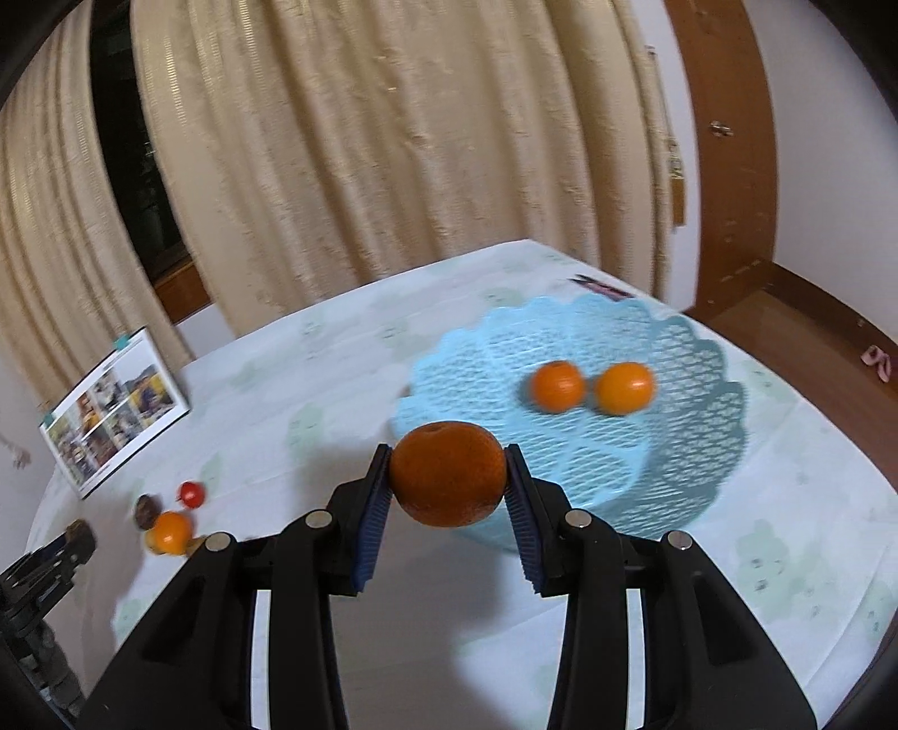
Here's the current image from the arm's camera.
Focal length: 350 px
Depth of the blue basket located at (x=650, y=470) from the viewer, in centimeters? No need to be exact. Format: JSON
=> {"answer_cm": 18}
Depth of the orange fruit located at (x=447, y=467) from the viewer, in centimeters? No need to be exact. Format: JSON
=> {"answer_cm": 10}
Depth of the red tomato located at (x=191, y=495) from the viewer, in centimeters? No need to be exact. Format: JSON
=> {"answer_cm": 24}
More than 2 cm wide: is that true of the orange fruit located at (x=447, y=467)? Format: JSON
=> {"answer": true}
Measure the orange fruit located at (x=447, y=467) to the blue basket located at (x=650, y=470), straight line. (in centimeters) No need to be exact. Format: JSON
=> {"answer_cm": 15}
